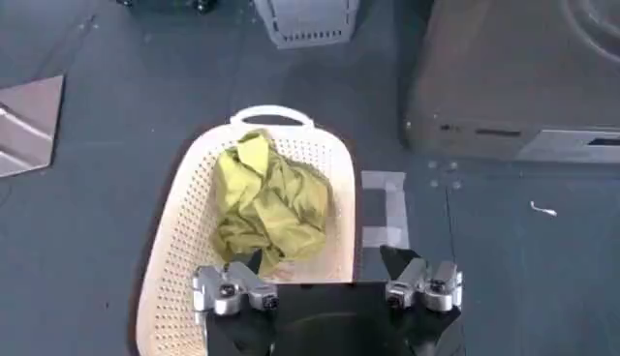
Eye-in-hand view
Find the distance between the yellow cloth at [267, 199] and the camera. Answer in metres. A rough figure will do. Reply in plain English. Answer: Looking through the camera, the yellow cloth at [267, 199] is about 0.56 metres away.
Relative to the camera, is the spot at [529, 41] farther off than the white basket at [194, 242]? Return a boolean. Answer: false
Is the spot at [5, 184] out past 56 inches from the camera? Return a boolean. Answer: false
